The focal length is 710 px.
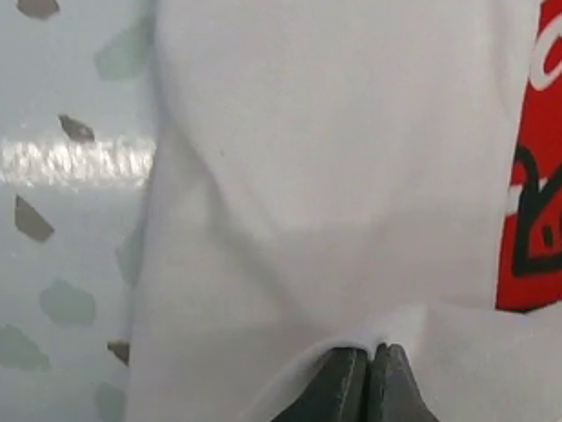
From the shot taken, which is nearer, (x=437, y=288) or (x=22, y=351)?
(x=22, y=351)

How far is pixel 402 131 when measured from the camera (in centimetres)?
24.6

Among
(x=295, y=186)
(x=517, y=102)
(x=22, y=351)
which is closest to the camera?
(x=22, y=351)

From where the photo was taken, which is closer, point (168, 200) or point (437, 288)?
point (168, 200)

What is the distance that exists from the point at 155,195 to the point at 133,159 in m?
0.012

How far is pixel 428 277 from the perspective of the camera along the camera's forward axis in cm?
24.7

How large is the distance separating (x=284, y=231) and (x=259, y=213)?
1.0 centimetres

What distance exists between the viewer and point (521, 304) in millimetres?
262

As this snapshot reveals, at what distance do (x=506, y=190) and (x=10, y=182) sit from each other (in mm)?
165

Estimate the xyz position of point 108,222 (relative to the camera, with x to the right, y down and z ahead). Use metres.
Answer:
(-0.049, 0.004, 0.216)

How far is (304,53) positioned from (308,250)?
64 millimetres

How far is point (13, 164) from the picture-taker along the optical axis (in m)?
0.208

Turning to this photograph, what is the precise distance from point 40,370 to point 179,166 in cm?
6.9

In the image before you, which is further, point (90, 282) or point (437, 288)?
point (437, 288)

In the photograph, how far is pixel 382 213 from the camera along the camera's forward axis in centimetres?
24.2

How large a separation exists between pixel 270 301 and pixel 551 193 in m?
0.124

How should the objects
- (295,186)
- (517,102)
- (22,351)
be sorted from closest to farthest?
(22,351) < (295,186) < (517,102)

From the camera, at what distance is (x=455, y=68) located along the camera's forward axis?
25.4cm

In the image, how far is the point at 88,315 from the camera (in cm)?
21.3

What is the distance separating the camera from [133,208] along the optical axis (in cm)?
21.8

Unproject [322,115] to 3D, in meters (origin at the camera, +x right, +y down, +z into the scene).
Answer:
(0.014, -0.031, 0.237)

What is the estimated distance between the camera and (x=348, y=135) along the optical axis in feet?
0.786

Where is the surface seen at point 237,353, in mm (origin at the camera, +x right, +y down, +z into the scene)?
(-13, 44, 222)
